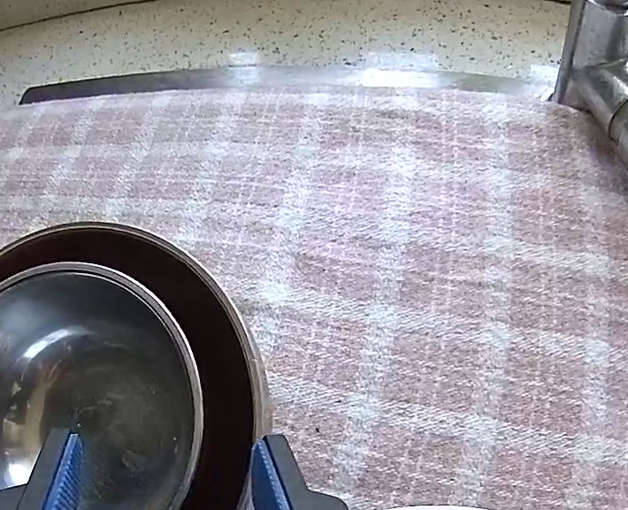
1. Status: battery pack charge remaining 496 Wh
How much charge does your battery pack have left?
My battery pack has 496 Wh remaining.
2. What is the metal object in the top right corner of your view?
It looks like part of a faucet.
3. The pink plaid cloth located at <423, 279> closer than the speckled stone counter located at <246, 24>? (Y/N)
Y
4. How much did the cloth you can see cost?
I can't tell from the photo.
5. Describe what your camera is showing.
A metal bowl sits inside a larger dark brown one on a pink and white checked cloth, with a speckled counter and part of a metal faucet behind and my gripper's blue-padded fingers at the bottom.
6. Find which of pixel <179, 431> and pixel <590, 411> lies farther from the camera.
pixel <590, 411>
